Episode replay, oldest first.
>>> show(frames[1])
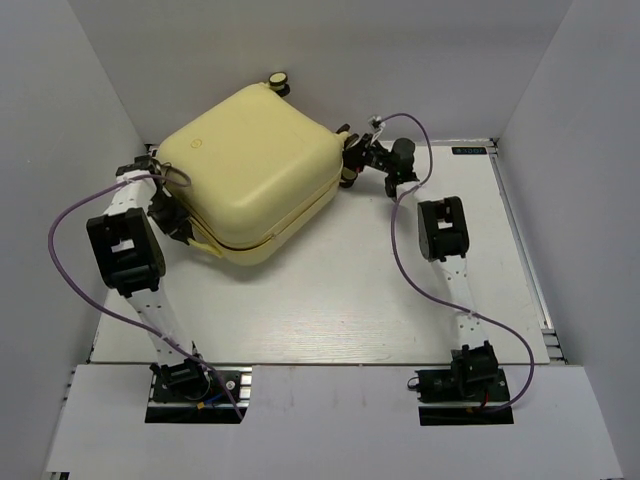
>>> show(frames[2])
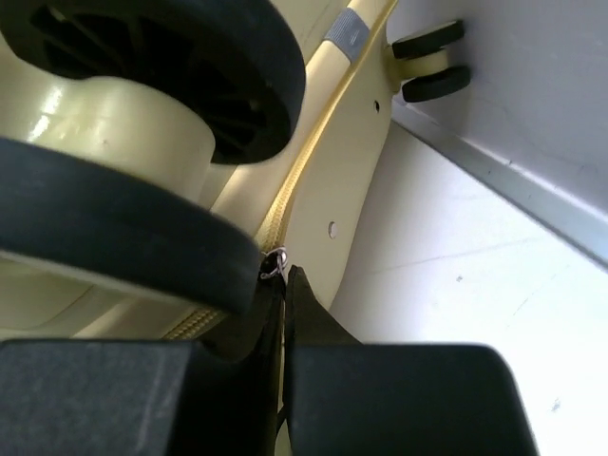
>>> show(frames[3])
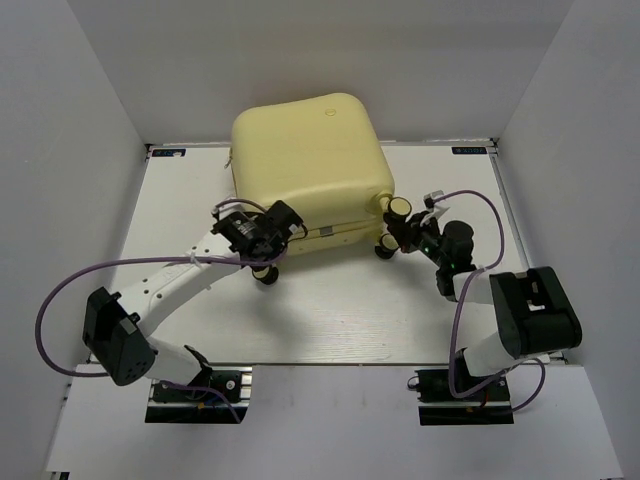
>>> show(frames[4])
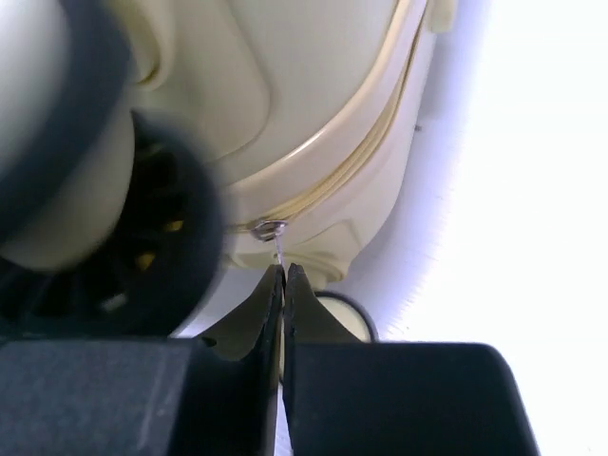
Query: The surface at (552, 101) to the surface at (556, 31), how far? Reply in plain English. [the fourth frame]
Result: Around 71 millimetres.
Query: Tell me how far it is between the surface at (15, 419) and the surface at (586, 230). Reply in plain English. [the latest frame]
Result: 259 millimetres
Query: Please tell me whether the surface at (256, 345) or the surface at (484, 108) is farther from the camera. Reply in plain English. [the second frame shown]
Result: The farther one is the surface at (484, 108).
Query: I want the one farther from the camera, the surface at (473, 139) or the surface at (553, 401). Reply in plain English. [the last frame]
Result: I think the surface at (473, 139).
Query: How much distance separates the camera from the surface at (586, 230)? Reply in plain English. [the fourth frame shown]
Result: It's roughly 211 millimetres from the lens.
